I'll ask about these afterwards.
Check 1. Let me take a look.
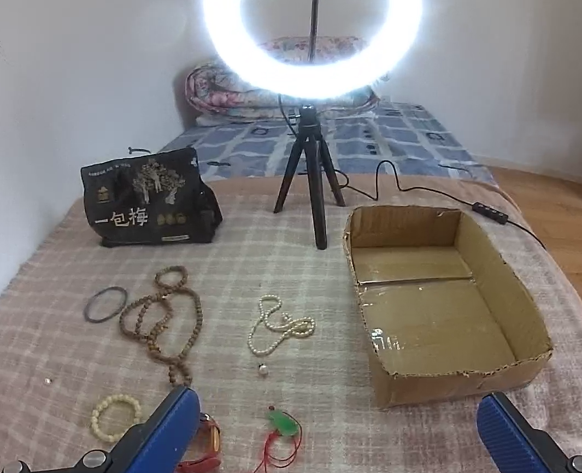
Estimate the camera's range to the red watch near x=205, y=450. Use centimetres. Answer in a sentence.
It's roughly 24.0 cm from the lens.
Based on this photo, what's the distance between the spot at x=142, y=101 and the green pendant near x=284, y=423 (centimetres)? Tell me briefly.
Just about 105.0 cm.
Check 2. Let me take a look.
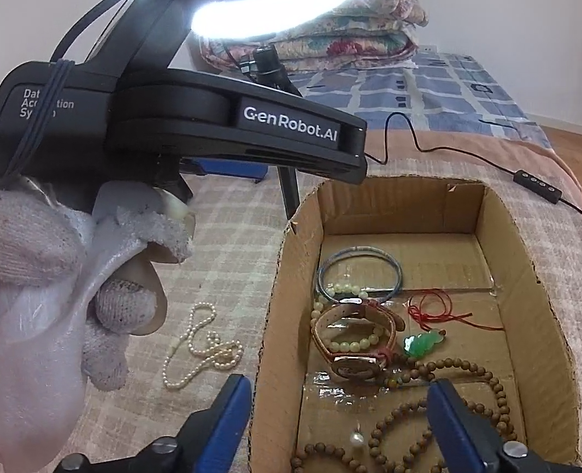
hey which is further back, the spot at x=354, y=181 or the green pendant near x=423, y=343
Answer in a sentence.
The green pendant near x=423, y=343 is further away.
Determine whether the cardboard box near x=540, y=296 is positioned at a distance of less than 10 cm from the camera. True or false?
false
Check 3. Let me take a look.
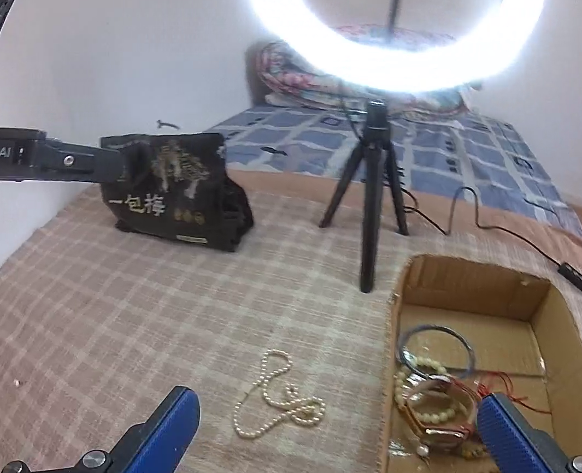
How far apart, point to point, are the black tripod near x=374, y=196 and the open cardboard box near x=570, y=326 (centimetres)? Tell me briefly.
Around 23.8 cm, point to point.
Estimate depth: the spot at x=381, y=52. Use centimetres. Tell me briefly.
About 26.8 cm.
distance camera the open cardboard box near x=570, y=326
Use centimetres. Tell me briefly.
Estimated at 21.6 cm.
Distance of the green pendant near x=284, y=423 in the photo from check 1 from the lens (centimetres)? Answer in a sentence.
It's roughly 25.6 cm from the lens.
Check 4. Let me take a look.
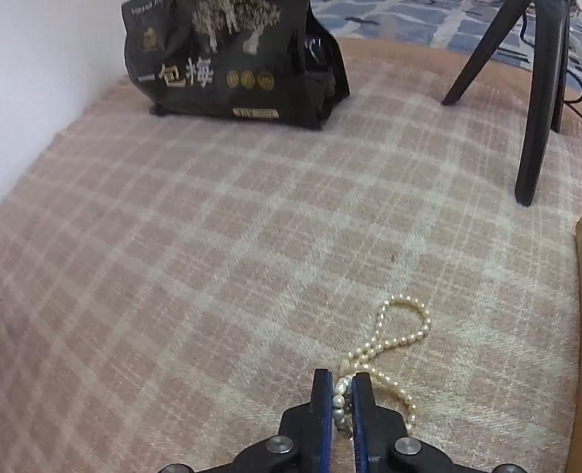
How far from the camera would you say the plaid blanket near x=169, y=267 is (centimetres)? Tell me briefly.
20.7 cm or so.
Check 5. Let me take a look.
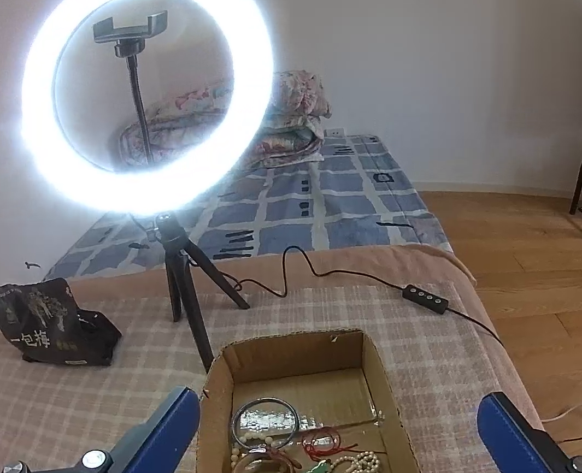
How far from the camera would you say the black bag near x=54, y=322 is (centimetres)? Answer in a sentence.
The camera is 39.5 cm from the black bag near x=54, y=322.
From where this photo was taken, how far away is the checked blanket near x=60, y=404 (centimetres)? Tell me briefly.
About 35.5 cm from the camera.
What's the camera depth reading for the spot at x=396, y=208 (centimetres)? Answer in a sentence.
It's roughly 77.9 cm from the lens.
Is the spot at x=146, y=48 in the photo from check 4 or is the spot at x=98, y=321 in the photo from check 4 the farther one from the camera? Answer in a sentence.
It would be the spot at x=146, y=48 in the photo from check 4.
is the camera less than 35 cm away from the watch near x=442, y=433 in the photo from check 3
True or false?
true
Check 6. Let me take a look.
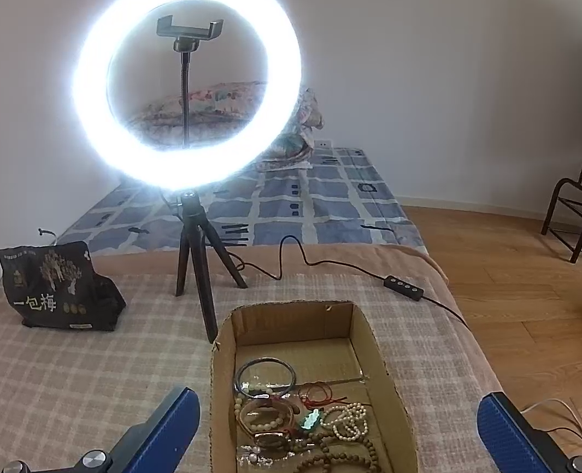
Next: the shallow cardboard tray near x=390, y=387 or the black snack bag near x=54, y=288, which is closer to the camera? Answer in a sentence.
The shallow cardboard tray is nearer the lens.
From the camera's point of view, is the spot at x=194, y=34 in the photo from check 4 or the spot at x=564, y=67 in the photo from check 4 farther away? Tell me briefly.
the spot at x=194, y=34 in the photo from check 4
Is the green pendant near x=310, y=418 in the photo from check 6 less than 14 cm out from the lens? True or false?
false
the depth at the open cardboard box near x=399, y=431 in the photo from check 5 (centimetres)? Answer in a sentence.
That's 23.8 cm.
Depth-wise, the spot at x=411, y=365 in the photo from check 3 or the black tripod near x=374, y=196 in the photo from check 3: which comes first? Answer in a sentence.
The spot at x=411, y=365 in the photo from check 3 is nearer the lens.
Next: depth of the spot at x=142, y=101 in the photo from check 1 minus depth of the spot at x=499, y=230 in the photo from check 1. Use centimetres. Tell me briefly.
47.6 cm, approximately.
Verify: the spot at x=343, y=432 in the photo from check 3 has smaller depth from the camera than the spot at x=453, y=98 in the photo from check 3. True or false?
true
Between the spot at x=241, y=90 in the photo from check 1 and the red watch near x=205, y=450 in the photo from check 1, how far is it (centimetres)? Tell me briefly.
Roughly 118.6 cm.
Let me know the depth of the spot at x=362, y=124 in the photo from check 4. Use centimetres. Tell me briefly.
Maybe 26.5 cm.
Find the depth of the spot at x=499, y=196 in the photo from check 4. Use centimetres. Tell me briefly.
Close to 19.6 cm.
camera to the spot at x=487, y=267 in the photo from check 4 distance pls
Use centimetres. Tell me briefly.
Maybe 16.4 cm.
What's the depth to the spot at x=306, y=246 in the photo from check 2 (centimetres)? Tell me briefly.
About 28.3 cm from the camera.
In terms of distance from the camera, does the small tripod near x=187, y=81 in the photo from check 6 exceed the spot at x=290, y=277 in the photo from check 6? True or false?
false
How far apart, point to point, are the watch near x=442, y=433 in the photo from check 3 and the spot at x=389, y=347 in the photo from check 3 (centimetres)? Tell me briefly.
approx 7.4 cm
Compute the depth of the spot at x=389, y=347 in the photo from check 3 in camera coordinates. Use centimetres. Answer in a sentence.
I'd say 21.9 cm.
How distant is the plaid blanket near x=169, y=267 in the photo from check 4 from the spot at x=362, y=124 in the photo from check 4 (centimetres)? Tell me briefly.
Roughly 18.5 cm in a straight line.
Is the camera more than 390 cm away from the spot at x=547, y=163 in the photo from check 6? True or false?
false
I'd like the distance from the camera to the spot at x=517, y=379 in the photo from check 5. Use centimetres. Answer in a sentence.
I'd say 32.0 cm.
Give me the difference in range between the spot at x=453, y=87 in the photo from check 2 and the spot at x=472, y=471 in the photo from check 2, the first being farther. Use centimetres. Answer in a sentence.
I'd say 72.8 cm.
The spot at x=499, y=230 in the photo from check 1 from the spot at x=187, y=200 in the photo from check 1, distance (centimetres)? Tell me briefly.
Just about 50.1 cm.
